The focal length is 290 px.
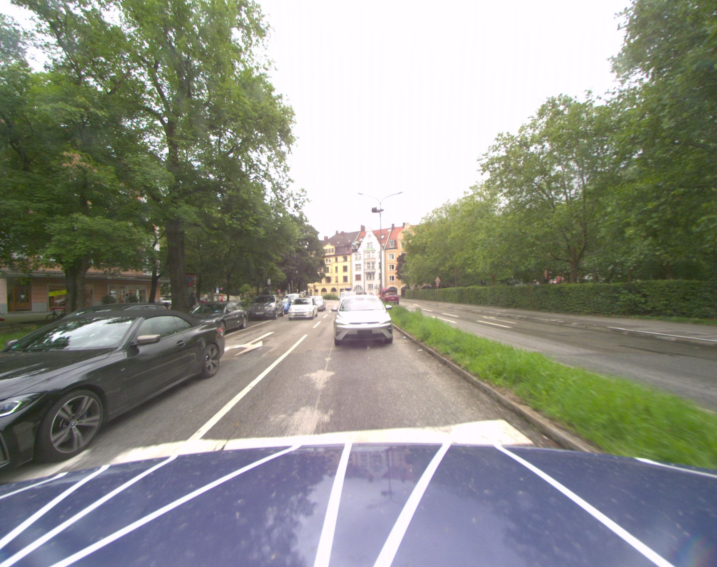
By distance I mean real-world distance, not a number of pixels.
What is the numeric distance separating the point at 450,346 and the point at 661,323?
12.8m

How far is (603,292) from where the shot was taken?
1618 centimetres

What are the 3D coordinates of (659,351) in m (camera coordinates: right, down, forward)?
(8.61, 1.95, 8.54)

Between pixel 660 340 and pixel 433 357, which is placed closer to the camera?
pixel 433 357

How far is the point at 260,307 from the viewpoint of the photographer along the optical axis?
62.2 ft

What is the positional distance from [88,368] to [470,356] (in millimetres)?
6160

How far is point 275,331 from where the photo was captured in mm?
13940

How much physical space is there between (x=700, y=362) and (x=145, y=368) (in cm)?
1140

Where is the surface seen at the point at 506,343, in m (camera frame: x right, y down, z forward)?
(4.82, 1.98, 9.60)

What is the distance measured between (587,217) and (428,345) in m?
21.3

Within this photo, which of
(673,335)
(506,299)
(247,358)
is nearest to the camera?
(247,358)

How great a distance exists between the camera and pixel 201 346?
17.3ft

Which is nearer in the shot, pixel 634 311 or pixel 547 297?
pixel 634 311

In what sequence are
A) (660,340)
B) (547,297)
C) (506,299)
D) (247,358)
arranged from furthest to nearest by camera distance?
(506,299) > (547,297) > (660,340) > (247,358)

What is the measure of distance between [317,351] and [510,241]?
22.5m

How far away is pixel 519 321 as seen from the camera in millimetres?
17367

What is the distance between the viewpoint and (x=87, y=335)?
397 cm

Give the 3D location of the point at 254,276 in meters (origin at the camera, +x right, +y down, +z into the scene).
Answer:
(-12.59, -0.74, 34.59)

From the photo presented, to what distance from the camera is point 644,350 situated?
8.53 m

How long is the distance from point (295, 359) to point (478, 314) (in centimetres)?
1853

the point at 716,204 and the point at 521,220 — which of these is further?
the point at 521,220

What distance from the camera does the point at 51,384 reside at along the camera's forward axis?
2.79 m

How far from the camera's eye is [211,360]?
223 inches
